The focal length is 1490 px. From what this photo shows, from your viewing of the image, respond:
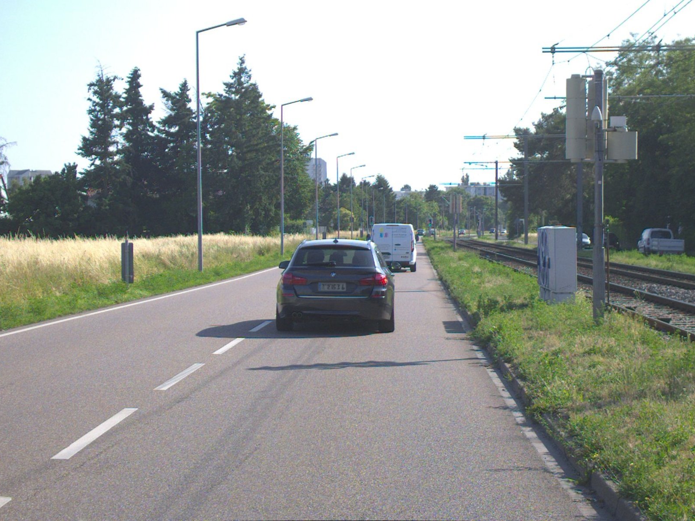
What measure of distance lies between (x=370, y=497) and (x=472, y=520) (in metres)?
0.87

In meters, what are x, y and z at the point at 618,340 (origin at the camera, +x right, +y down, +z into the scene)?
(3.22, 0.95, 17.73)

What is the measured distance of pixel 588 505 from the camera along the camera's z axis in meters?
8.79

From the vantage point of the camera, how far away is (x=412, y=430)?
12.0m

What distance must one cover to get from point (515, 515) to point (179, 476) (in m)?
2.47

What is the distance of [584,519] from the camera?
8.24 m

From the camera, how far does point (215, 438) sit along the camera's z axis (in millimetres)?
11448

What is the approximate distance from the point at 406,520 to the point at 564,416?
3.97 m

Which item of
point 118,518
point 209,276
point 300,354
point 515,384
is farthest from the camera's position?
point 209,276

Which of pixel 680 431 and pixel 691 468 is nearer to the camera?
pixel 691 468

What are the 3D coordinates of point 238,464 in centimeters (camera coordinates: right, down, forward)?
(-74, 137, 1007)

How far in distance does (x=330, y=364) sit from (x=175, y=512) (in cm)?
978

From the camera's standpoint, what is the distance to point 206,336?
2268 centimetres

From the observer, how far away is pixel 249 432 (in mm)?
11860

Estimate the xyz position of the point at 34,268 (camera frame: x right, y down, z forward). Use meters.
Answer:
(-6.64, 0.17, 31.51)

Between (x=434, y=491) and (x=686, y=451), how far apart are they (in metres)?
1.54

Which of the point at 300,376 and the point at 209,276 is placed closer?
the point at 300,376

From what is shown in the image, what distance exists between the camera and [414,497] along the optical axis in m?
8.87

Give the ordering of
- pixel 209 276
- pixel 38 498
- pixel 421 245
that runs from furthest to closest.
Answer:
pixel 421 245 > pixel 209 276 > pixel 38 498

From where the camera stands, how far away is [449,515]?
8335 millimetres

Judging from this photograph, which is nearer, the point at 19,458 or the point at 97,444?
the point at 19,458

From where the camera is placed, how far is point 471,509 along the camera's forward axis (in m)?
8.53

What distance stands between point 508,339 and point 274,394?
19.7 ft
